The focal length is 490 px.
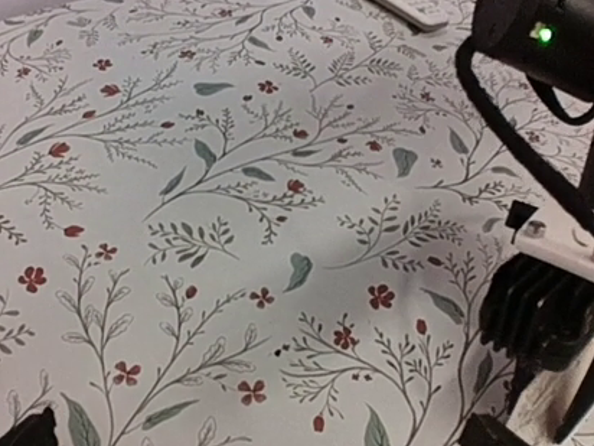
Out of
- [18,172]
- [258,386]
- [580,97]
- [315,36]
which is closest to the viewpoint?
[580,97]

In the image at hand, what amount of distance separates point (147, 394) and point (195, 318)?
0.049 metres

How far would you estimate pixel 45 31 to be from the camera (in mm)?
402

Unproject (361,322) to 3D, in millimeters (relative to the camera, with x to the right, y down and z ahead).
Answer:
(35, 55, 266)

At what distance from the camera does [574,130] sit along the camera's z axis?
0.433m

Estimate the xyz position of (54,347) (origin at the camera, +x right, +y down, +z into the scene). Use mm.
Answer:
(-123, 65, 225)

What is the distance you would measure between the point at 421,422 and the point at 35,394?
0.193 m

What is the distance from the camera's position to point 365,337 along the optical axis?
0.260 m

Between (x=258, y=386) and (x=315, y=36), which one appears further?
(x=315, y=36)

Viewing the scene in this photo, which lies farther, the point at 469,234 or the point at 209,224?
the point at 469,234

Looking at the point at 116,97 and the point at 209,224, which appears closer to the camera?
the point at 209,224

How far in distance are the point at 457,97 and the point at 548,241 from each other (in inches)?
12.16

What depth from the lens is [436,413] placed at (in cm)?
23.7

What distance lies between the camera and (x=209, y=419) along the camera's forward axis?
8.61 inches

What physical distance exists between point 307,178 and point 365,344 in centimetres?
12.2

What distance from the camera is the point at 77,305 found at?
0.795ft

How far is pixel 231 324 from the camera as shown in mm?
253

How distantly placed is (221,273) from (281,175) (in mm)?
88

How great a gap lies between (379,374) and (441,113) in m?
0.246

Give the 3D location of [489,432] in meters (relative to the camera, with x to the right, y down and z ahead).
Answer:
(0.038, 0.041, 0.087)

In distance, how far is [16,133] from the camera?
0.313m

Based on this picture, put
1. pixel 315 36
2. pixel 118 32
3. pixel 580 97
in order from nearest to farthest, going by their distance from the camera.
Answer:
pixel 580 97 → pixel 118 32 → pixel 315 36

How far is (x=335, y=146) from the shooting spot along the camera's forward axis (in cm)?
35.4
